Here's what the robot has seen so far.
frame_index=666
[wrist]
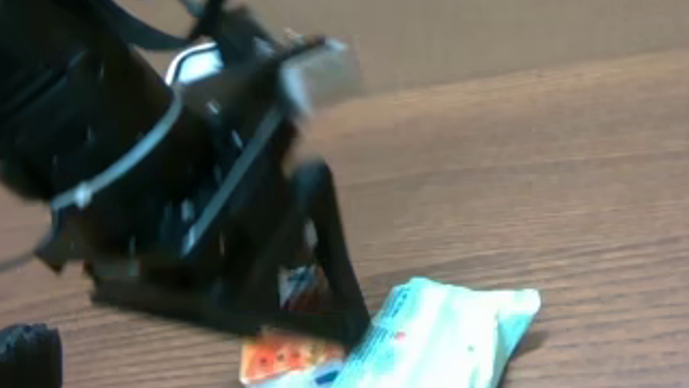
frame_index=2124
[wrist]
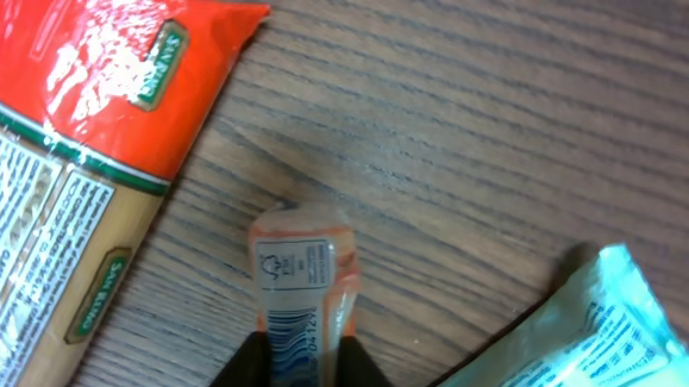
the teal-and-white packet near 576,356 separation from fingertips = 8.4 cm.
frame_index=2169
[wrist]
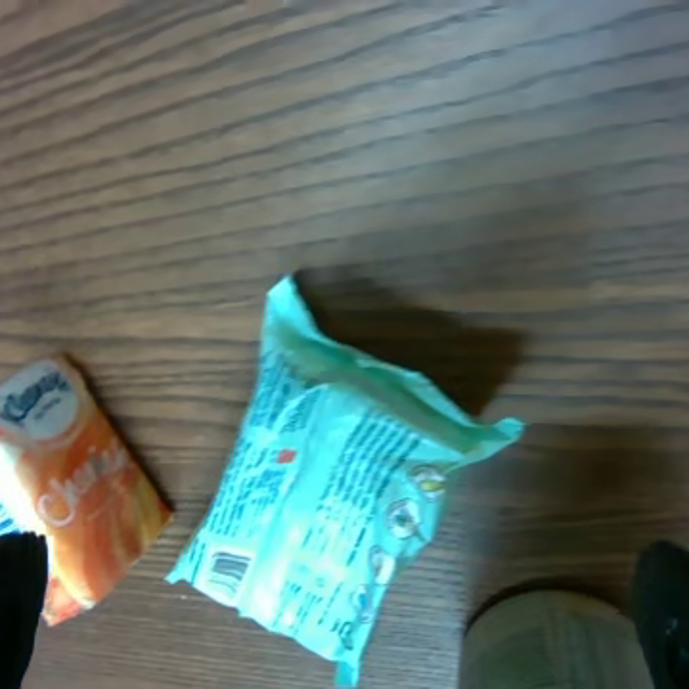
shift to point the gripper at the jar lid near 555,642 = Right: 6.3 cm, down: 8.3 cm.
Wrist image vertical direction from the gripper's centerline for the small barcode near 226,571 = Down.
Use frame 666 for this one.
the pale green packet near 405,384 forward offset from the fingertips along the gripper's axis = 15.5 cm.
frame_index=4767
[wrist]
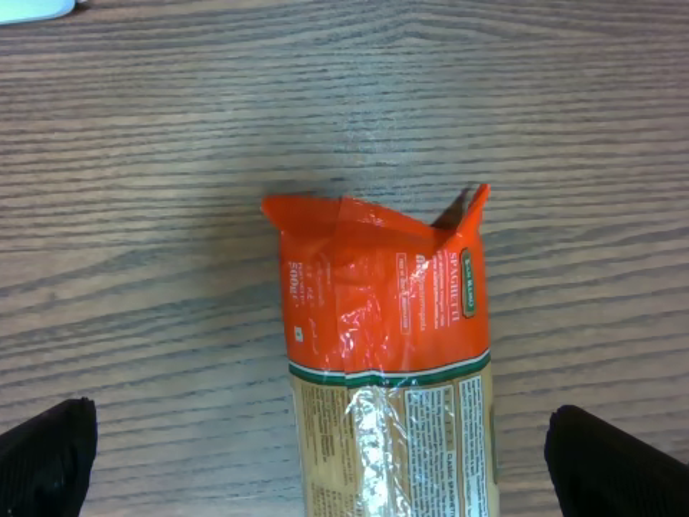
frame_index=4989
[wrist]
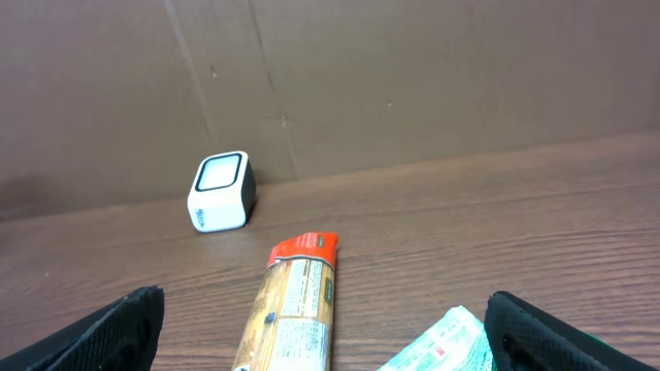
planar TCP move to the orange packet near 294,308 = Left: 3.0 cm, down: 15.4 cm.
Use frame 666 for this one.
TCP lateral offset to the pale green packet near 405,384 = Right: 0.7 cm.
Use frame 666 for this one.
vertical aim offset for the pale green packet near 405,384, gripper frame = Down: 16.4 cm.
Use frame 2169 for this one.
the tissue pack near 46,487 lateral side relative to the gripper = Left.
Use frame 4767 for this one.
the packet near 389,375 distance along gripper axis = 6.2 cm.
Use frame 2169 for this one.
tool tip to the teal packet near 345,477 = 9.5 cm.
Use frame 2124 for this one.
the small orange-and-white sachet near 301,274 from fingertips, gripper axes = Left: 0.0 cm, up: 2.3 cm, forward: 0.1 cm.
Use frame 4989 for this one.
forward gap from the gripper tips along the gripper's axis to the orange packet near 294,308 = 15.4 cm.
